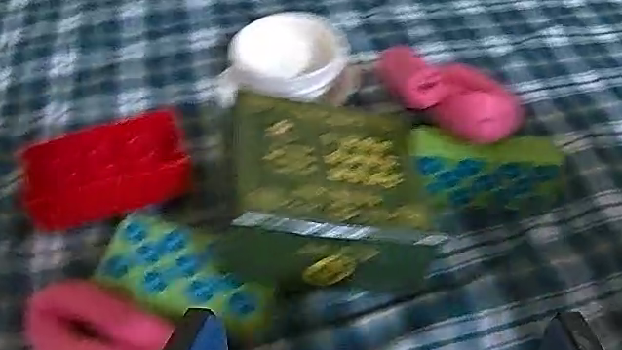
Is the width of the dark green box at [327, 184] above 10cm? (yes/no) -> No
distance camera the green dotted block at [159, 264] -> I'd say 19.1cm.
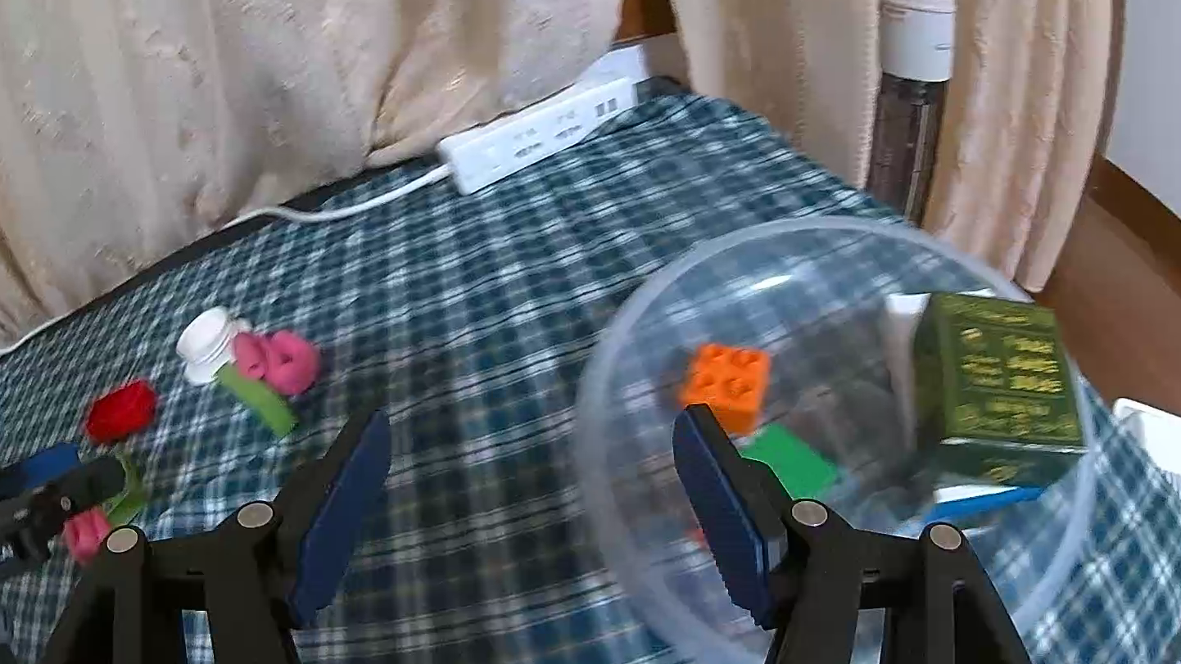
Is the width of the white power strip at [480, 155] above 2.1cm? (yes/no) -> Yes
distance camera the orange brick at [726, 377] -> I'd say 19.6cm.
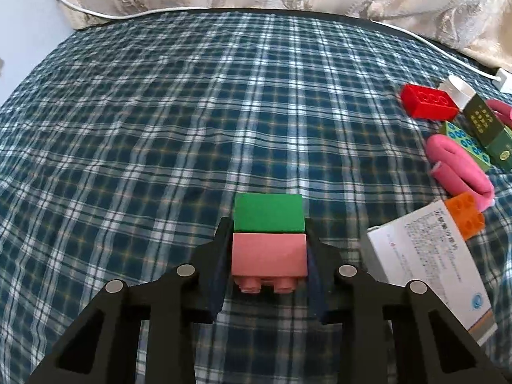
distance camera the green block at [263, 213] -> I'd say 10.8cm.
